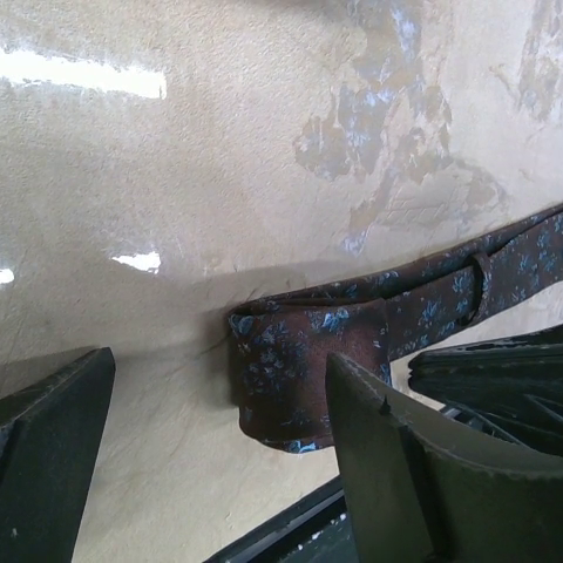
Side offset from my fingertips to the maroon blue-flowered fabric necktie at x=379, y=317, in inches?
From here, 2.5 inches to the right.
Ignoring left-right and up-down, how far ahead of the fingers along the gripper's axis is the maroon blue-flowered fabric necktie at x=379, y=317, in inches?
Close to 1.3 inches.
